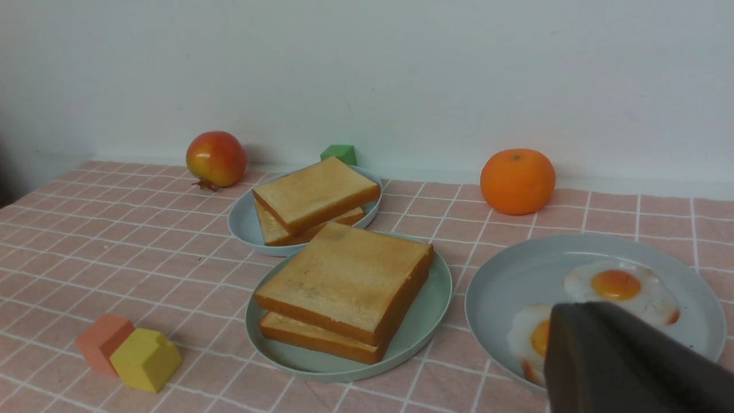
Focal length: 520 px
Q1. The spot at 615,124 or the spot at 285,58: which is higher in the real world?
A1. the spot at 285,58

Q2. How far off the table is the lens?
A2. 31.6 cm

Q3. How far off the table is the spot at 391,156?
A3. 1.9 cm

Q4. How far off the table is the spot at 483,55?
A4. 14.7 cm

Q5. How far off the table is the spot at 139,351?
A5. 3.6 cm

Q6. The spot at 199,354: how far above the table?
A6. 0.0 cm

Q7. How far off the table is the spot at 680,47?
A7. 14.6 cm

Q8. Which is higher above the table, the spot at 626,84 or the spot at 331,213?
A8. the spot at 626,84

